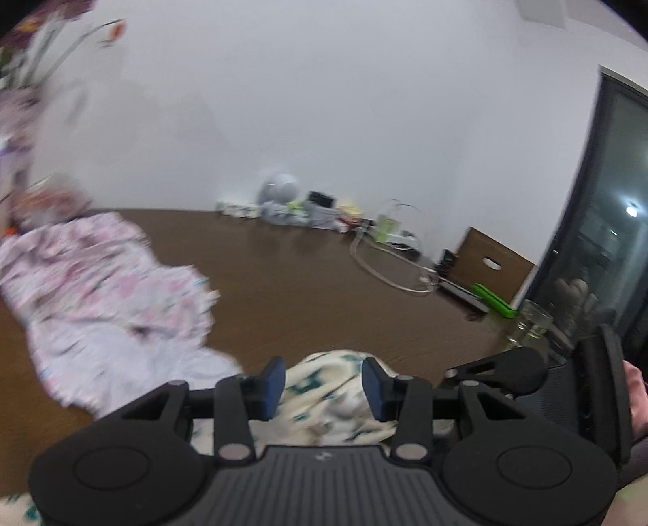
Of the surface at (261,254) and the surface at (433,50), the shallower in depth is the surface at (261,254).
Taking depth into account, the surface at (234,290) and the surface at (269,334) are 10 cm apart.
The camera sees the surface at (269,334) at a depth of 35 cm.
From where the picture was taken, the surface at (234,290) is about 41 cm away.
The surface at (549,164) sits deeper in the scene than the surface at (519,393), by 98 cm.
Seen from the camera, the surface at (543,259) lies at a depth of 139 cm.
